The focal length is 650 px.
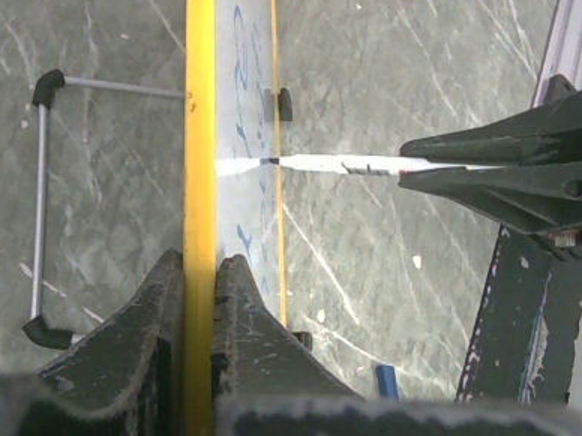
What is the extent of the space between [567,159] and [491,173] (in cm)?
4.2

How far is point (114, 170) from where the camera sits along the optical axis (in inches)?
14.88

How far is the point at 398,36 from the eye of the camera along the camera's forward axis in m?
0.564

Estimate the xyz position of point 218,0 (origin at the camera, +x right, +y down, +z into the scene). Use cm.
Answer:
(-1.7, -5.0, 14.6)

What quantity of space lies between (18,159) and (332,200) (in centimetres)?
22.2

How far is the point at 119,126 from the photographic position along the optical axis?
38.6 cm

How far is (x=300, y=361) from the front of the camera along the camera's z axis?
3.42 inches

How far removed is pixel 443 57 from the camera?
0.595 m

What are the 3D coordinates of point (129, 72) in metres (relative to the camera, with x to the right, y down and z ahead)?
(-0.102, -0.092, 0.399)

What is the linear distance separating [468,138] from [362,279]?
0.179m

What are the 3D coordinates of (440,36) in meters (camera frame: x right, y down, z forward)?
(0.136, -0.167, 0.600)

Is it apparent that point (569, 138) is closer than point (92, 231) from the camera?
Yes

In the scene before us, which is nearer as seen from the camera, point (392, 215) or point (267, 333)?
point (267, 333)

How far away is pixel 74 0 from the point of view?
38.7 centimetres

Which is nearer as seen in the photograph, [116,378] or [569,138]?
[116,378]

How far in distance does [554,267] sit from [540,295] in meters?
0.038

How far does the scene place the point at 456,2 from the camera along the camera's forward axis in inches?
24.79

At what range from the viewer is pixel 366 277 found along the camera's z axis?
47.6cm

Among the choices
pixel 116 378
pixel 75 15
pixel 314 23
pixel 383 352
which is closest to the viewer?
pixel 116 378

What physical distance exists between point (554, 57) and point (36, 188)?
0.572 metres

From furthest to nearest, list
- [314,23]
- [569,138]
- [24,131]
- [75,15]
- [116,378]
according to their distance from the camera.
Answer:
[314,23]
[75,15]
[24,131]
[569,138]
[116,378]

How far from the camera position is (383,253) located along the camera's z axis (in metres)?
0.493

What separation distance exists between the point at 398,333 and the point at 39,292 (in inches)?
10.23
